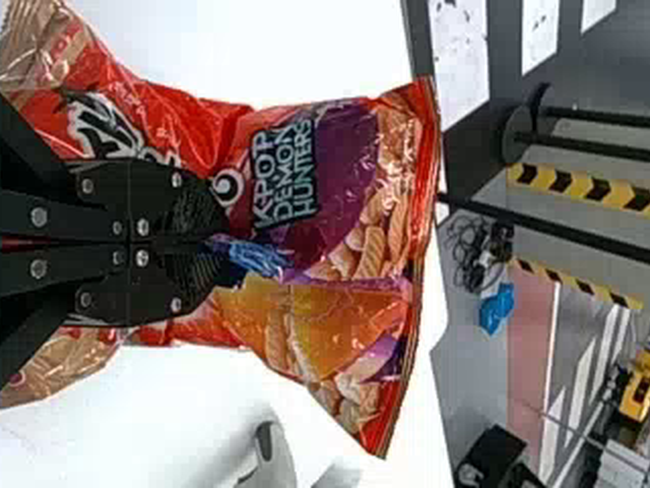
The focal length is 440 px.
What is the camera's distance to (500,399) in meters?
3.546

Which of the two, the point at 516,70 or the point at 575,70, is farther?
the point at 575,70

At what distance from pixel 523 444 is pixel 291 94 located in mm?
3578

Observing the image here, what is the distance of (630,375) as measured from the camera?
7231 mm

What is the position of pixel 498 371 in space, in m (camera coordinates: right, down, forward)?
(1.349, 0.988, 3.300)

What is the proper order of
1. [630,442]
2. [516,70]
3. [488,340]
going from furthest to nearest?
[630,442] > [488,340] > [516,70]

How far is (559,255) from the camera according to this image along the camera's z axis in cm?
237.6

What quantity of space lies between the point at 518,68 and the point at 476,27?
0.490 m

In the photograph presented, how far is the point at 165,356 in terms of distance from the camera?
0.433 metres

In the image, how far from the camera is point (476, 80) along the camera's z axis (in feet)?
6.389

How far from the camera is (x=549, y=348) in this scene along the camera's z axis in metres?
4.057

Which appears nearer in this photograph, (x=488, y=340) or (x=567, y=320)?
(x=488, y=340)

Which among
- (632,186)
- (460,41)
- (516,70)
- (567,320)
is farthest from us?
(567,320)

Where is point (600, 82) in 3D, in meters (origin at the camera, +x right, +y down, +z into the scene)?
(1.977, -1.165, 2.963)

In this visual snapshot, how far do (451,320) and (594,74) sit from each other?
1987 millimetres

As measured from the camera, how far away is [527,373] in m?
3.822

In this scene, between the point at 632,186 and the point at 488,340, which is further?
the point at 488,340

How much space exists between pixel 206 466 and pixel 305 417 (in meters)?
0.145

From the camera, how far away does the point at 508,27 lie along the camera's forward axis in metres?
1.988

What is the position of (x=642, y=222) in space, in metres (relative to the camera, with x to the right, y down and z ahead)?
(1.526, -0.102, 1.965)

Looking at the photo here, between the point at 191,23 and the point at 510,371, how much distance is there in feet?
12.274

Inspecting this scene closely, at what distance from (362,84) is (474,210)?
1.351 meters

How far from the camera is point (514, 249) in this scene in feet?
8.524
